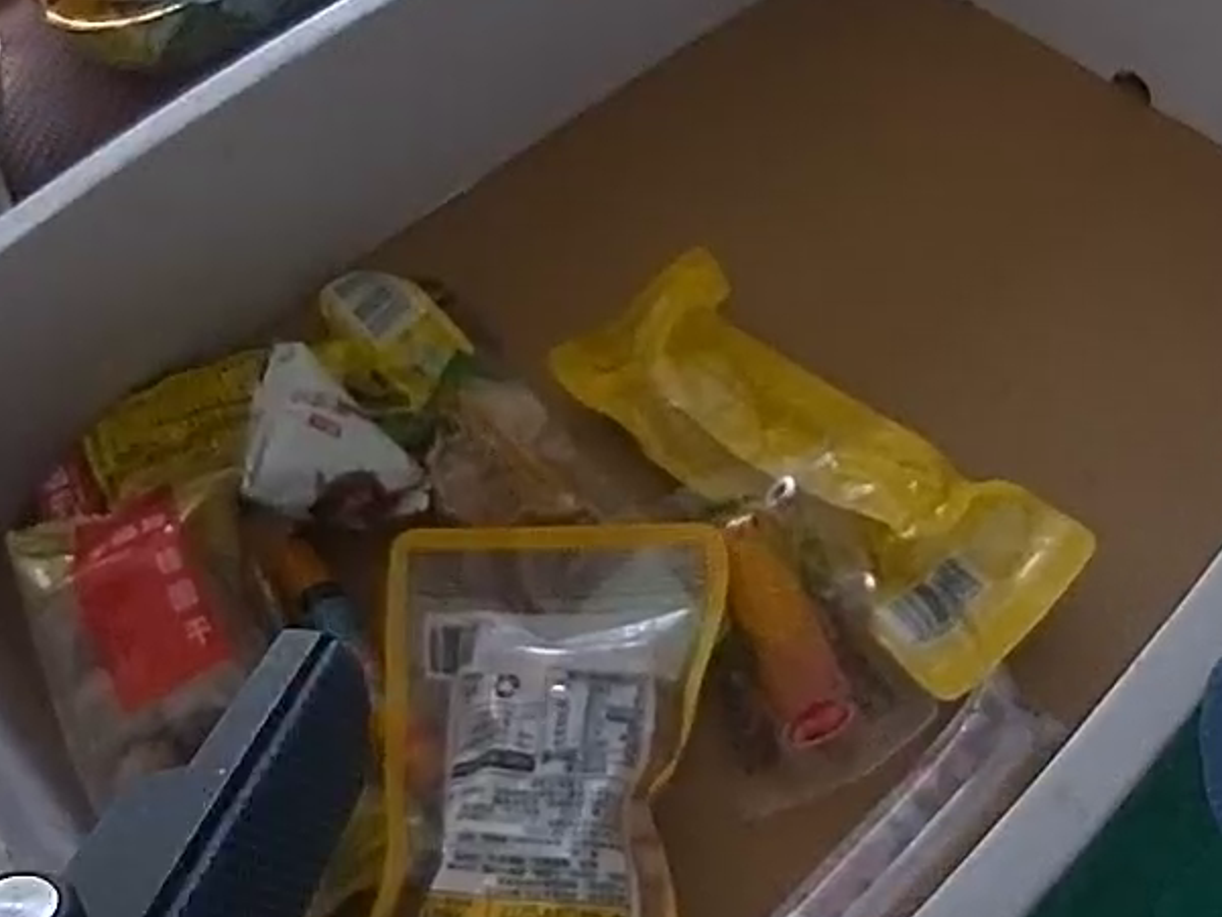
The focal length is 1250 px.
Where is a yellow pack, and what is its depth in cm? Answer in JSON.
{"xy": [942, 560], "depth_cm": 30.0}
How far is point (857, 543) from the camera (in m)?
0.302
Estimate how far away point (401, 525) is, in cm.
31.6
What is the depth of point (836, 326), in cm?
36.6
